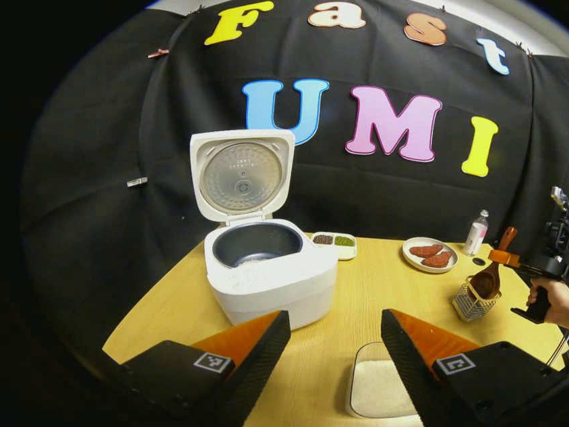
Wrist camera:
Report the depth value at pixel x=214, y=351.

0.089 m

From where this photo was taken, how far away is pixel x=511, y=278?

0.385 m

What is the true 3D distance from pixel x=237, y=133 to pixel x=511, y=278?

0.971 m

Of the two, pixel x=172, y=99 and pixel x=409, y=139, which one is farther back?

pixel x=172, y=99

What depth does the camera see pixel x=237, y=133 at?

0.438 m

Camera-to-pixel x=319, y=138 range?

0.739 m

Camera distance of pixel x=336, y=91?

0.652 m

